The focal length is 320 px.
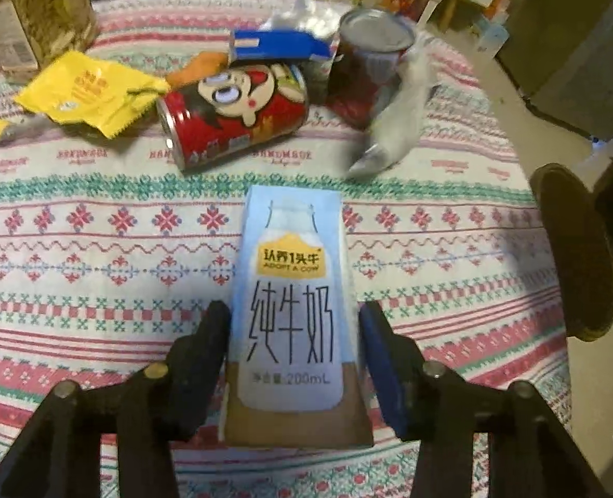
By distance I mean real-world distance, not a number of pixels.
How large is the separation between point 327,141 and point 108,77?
0.543 ft

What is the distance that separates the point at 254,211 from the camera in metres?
0.12

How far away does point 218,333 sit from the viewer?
9.3 centimetres

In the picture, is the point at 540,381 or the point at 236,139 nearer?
the point at 236,139

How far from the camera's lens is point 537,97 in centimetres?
86.9

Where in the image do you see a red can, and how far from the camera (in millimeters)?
(235,116), 160 millimeters

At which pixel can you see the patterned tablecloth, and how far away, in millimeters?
(48,267), 140 millimeters

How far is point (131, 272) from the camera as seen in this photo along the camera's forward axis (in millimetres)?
155

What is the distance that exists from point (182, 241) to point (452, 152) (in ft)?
0.73

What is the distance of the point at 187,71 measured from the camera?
0.18 meters

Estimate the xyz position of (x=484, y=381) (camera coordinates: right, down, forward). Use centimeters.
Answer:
(12.2, 9.2, 18.0)

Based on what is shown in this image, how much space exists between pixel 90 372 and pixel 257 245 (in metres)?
0.12

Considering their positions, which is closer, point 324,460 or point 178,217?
point 324,460

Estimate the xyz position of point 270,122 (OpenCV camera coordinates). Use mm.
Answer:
(-21, -73, 175)

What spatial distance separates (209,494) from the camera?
0.409 ft

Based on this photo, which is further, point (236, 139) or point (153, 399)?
point (236, 139)

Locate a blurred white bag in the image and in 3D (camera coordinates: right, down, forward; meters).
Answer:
[392,116], at (0.047, -0.071, 0.159)

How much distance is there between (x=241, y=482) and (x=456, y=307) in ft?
0.55

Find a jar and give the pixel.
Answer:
(31, 7)

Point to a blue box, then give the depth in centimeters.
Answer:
[278,45], 16.2 centimeters

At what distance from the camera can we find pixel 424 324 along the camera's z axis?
0.18 meters

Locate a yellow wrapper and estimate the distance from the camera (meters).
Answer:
[91, 93], 0.166 meters

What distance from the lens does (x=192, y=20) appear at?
0.23 meters
